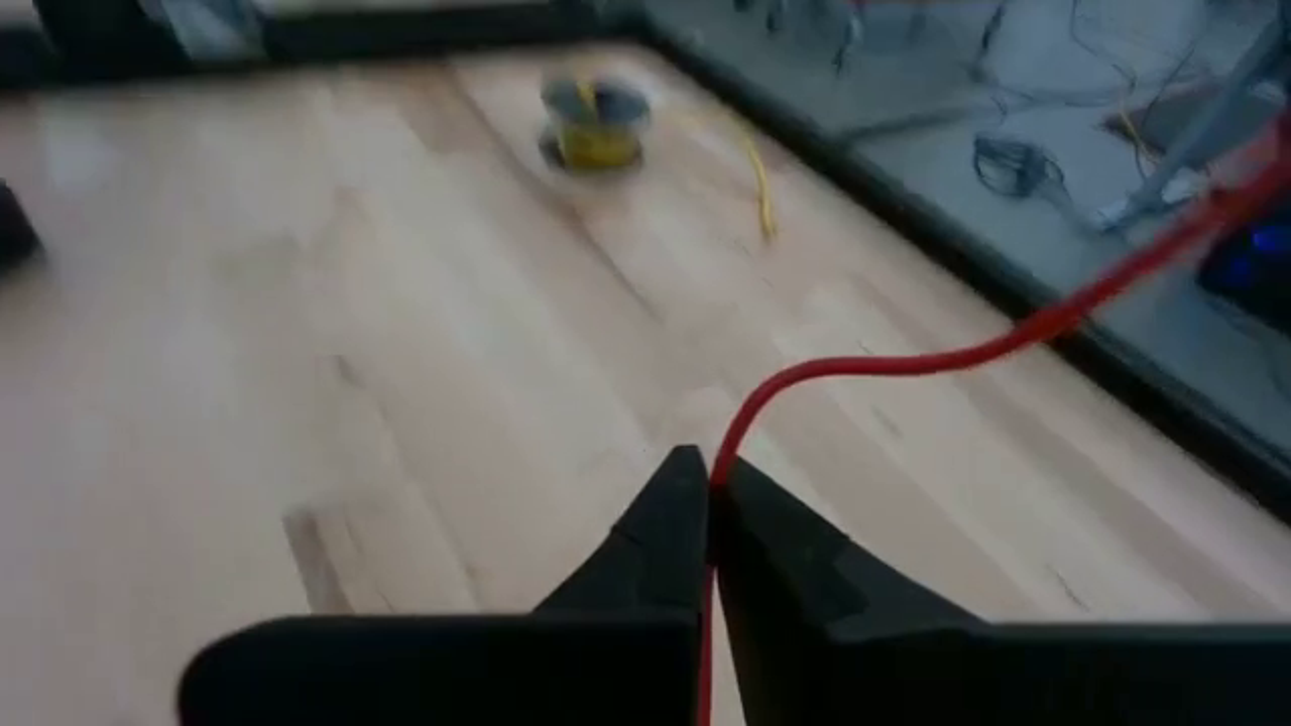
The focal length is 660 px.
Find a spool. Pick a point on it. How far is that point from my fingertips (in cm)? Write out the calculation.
Where the fingertips would meet: at (712, 477), depth ≈ 10.9 cm
Spool: at (598, 109), depth ≈ 39.2 cm
Forward = object depth − fingertip depth = 39.2 − 10.9 = 28.3 cm
Right of the fingertips ≈ -4.1 cm
Down from the fingertips ≈ -17.3 cm
Total distance = √(forward² + right² + down²) = √(28.3² + (-4.1)² + (-17.3)²) = 33.4 cm
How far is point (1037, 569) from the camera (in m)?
0.250
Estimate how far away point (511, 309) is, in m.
0.307
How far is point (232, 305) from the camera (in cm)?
28.1
